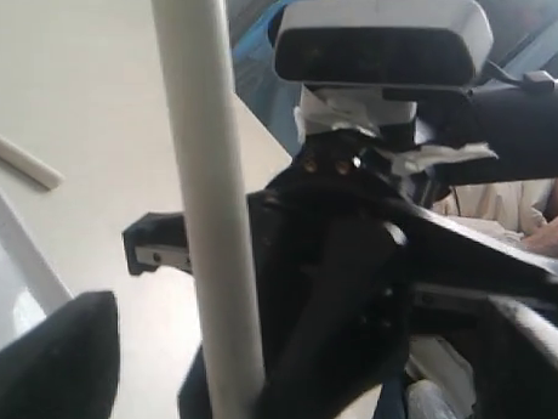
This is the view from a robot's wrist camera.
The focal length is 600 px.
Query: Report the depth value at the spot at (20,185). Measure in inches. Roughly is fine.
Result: The spot at (20,185) sits about 18 inches away.
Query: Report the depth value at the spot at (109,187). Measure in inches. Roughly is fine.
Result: The spot at (109,187) sits about 22 inches away.
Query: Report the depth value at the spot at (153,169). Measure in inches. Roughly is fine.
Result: The spot at (153,169) sits about 24 inches away.
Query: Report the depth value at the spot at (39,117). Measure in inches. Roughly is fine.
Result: The spot at (39,117) sits about 21 inches away.
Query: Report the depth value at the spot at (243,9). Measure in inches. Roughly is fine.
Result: The spot at (243,9) sits about 54 inches away.
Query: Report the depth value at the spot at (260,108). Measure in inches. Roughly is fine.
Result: The spot at (260,108) sits about 77 inches away.
